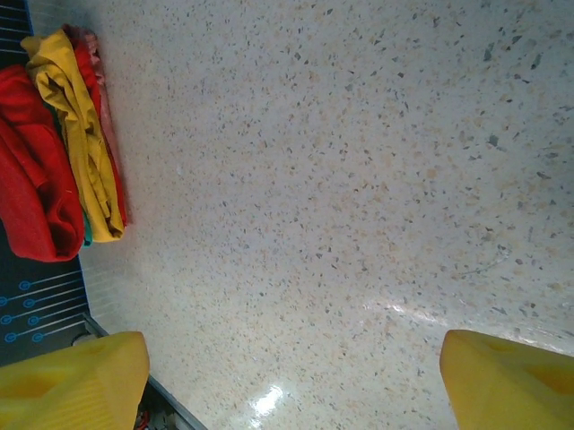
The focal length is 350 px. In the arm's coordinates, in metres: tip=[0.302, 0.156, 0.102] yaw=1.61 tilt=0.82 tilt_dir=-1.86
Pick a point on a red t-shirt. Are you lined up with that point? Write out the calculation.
Red t-shirt: at (30, 179)
Spot straight below the gripper: (440, 263)
Offset right in the image ≈ -0.380 m
Offset up in the image ≈ 0.019 m
Image right, in the arm's axes = (cos(yaw), sin(yaw)) = (cos(1.61), sin(1.61)) = (-0.039, 0.999)
Image up, in the arm's axes = (-sin(yaw), cos(yaw)) = (-0.999, -0.039)
Move = offset right × image right + offset up × image up = -0.380 × (-0.039, 0.999) + 0.019 × (-0.999, -0.039) = (-0.004, -0.380) m
Target = tip + move = (0.302, 0.156) + (-0.004, -0.380) = (0.298, -0.224) m
Distance to move = √((-0.004)² + (-0.380)²) = 0.380 m
Lined up (within 0.02 m)? 0.380 ≥ 0.02, so no
